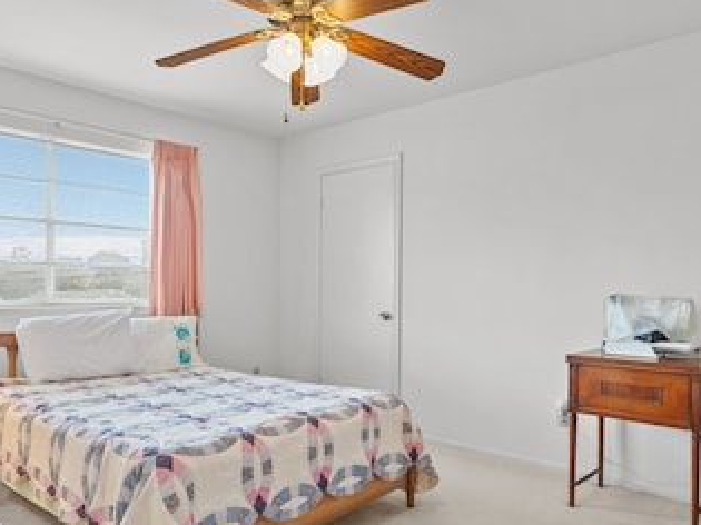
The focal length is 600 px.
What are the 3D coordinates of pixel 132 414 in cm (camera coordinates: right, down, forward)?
(-97, 68, 263)

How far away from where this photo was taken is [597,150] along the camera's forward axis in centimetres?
355

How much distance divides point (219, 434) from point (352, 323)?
2.62m

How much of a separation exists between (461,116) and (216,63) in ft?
5.54

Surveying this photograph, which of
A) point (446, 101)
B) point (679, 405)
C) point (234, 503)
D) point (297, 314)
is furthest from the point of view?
point (297, 314)

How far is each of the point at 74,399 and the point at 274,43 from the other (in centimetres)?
196

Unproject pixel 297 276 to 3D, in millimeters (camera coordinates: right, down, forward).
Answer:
(-474, 136, 5272)

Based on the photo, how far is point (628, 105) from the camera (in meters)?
3.43

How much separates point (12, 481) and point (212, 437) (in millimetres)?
1259

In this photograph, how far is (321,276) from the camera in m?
5.07

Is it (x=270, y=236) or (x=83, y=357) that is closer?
(x=83, y=357)

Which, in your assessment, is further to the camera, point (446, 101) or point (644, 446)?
point (446, 101)

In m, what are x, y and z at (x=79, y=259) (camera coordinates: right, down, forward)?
(-1.87, -0.02, 4.10)

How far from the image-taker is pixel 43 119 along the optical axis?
12.7 feet

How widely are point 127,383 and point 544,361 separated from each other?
2.51 m

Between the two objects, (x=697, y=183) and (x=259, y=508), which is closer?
(x=259, y=508)

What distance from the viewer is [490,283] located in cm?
401

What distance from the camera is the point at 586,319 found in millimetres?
3566

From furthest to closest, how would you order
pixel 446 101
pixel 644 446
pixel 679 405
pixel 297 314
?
pixel 297 314
pixel 446 101
pixel 644 446
pixel 679 405

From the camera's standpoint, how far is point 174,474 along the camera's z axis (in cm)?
204

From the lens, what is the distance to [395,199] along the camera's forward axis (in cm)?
456

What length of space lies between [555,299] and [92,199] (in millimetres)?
3190

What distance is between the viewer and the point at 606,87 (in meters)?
3.51
